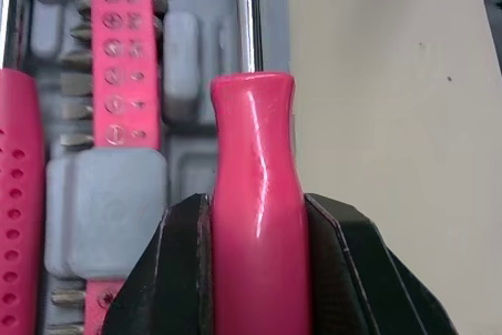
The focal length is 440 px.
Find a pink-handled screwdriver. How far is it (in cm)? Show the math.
Pixel: (255, 125)
Endpoints: (211, 204), (303, 202)
Apparent span = sqrt((303 - 211)^2 + (204 - 202)^2) = 92 px
Physical span ≈ 1.9 cm
Distance from the camera = focal length * physical span / apparent span = 440 * 1.9 / 92 = 9.1 cm
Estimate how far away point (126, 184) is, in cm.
9.1
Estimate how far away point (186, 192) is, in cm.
10.4
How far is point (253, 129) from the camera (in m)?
0.091
